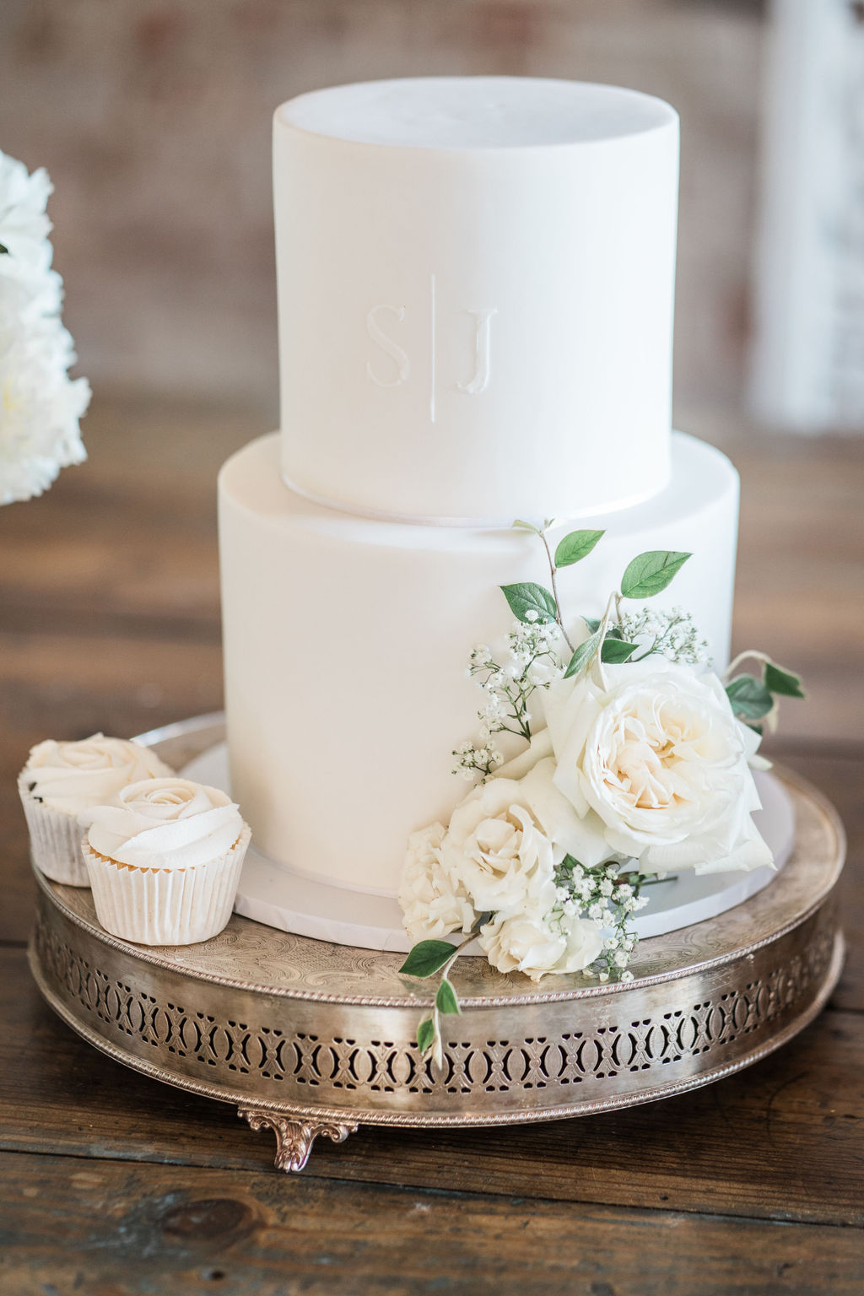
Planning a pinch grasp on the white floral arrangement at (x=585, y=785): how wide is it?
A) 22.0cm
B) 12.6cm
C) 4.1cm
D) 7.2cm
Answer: B
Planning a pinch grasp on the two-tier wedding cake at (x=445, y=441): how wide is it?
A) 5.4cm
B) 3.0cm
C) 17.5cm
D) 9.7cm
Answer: C
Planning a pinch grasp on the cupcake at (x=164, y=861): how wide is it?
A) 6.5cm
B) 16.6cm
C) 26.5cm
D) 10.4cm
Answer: A
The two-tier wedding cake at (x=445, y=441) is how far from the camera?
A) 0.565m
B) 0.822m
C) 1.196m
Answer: B
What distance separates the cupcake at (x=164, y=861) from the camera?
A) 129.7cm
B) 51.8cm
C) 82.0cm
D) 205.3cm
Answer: C
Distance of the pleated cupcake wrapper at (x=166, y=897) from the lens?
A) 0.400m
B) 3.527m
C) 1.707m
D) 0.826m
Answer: D
